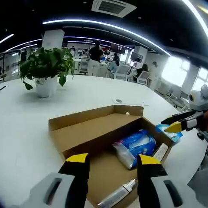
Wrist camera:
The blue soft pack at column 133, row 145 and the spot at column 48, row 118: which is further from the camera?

the spot at column 48, row 118

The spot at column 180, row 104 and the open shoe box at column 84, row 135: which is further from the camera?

the spot at column 180, row 104

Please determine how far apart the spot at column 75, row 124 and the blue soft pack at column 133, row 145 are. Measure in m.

~0.213 meters

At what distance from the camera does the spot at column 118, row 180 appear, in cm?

~17.5 centimeters

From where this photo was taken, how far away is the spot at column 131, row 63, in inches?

~132.2 inches

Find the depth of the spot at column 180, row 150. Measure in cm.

~28.3 centimeters

